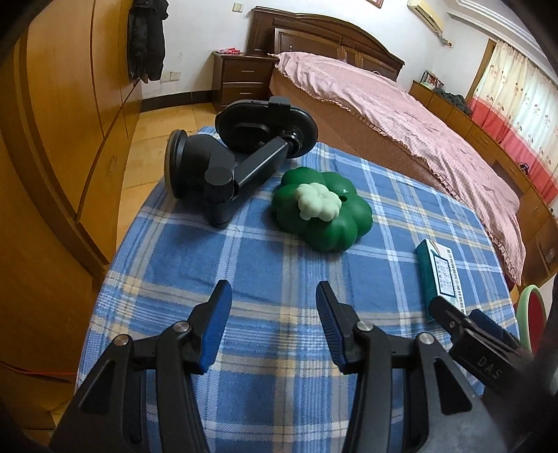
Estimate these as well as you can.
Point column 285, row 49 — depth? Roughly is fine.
Roughly 134 cm.

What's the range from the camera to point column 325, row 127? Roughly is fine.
Roughly 106 cm.

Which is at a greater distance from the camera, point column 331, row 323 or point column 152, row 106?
Point column 152, row 106.

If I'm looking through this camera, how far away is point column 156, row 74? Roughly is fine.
Roughly 96 cm.

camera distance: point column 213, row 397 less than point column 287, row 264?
Yes.

